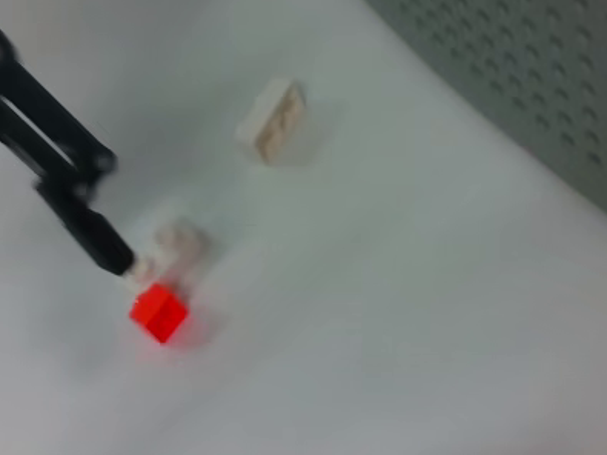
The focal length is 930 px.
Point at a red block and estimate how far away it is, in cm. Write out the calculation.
Position in the image: (159, 309)
Endpoints: (140, 294), (179, 327)
Span in the image = sqrt((179 - 140)^2 + (327 - 294)^2) = 51 px
Real span ≈ 1.8 cm
Distance from the camera = focal length * real span / span in the image = 930 * 1.8 / 51 = 32.8 cm
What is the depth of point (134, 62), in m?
0.421
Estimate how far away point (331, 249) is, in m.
0.327
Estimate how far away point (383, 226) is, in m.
0.324
